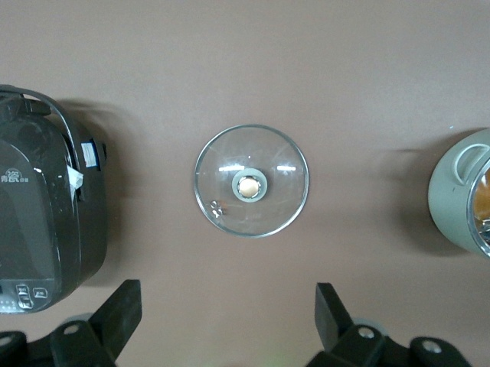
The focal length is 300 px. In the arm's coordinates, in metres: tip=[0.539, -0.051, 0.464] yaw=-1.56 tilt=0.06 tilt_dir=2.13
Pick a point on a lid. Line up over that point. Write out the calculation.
Lid: at (252, 181)
Where the gripper would land: (253, 193)
Offset right in the picture ≈ -0.003 m
Offset up in the picture ≈ 0.023 m
Picture right, in the arm's axes = (cos(yaw), sin(yaw)) = (cos(-1.56), sin(-1.56)) = (0.011, -1.000)
Picture up, in the arm's axes = (-sin(yaw), cos(yaw)) = (1.000, 0.011)
Move = offset right × picture right + offset up × picture up = -0.003 × (0.011, -1.000) + 0.023 × (1.000, 0.011) = (0.023, 0.003) m
New position = tip + move = (0.539, -0.051) + (0.023, 0.003) = (0.562, -0.048) m
Length of the move = √(0.023² + 0.003²) = 0.023 m
Lined up before the move (within 0.02 m)? 0.023 ≥ 0.02, so no
